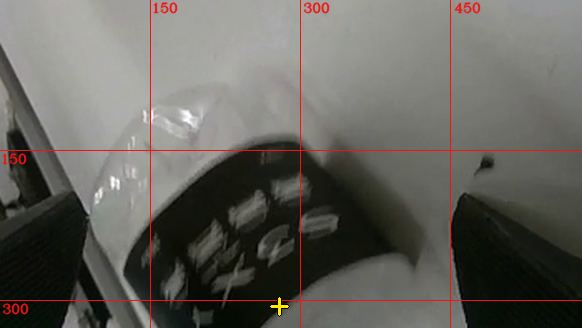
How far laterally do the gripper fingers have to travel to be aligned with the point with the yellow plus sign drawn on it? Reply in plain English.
The left-right offset of the point with the yellow plus sign drawn on it with respect to the end effector is 0.3cm right.

